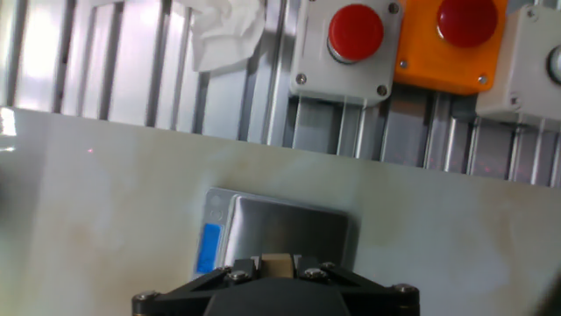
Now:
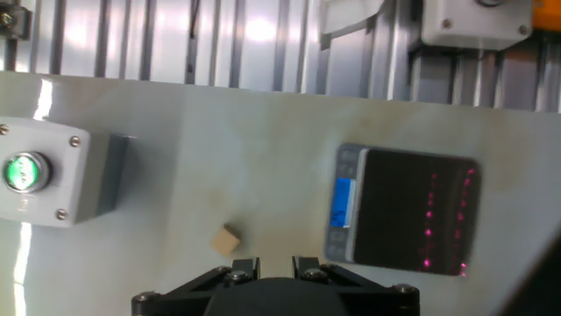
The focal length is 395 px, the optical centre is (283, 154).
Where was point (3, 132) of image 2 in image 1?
out of view
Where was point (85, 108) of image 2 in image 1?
out of view
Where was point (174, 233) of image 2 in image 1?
[28, 269]
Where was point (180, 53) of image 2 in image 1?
[48, 79]
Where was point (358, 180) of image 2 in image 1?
[228, 228]
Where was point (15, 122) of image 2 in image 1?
out of view
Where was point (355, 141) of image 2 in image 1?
[228, 186]
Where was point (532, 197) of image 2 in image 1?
[409, 255]
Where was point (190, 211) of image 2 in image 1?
[46, 247]
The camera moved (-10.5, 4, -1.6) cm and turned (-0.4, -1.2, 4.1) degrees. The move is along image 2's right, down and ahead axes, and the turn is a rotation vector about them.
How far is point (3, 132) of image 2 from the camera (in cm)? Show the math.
Same point in image 1: out of view, so can't triangulate
Depth by eye ≈ 28.5 cm
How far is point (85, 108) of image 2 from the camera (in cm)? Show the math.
Same point in image 1: out of view, so can't triangulate
Depth by eye ≈ 35.8 cm
